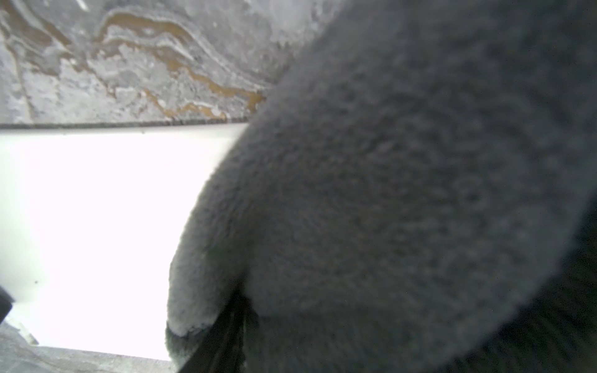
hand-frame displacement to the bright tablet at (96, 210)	left 90 millimetres; up 36 millimetres; forward 17 millimetres
